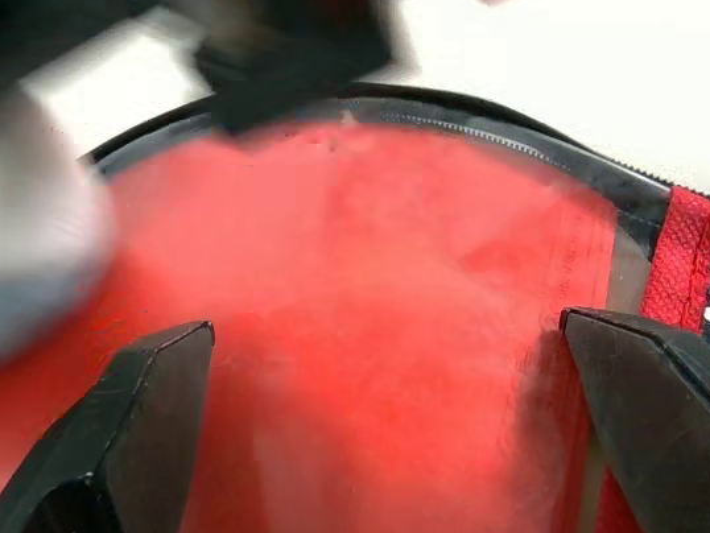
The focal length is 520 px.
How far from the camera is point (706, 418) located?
0.065m

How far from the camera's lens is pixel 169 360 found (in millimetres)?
79

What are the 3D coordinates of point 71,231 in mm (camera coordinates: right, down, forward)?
(-62, -8, 112)

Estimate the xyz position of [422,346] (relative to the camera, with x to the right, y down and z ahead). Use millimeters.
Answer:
(14, 16, 107)

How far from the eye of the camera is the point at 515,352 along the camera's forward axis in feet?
0.339

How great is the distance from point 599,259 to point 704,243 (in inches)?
0.77

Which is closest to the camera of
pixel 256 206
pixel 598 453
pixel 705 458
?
pixel 705 458

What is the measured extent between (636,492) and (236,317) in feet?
0.265

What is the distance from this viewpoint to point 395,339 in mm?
108

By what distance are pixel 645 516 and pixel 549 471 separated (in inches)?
0.70

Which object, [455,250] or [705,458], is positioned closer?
[705,458]

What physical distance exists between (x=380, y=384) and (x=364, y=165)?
0.058m

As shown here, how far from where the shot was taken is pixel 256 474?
0.317 ft

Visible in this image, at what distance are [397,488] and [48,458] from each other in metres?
0.059

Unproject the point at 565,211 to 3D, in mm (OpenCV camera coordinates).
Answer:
(47, -12, 117)

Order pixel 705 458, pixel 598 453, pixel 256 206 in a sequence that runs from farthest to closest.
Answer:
pixel 256 206
pixel 598 453
pixel 705 458

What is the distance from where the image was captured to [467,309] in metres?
0.109

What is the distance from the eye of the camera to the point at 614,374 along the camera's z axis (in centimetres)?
8.5

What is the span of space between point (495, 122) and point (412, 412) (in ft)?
0.258

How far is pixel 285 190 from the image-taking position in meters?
0.132

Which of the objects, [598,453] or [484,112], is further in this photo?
[484,112]

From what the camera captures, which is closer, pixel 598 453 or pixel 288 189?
pixel 598 453

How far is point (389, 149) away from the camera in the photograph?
13.6 cm
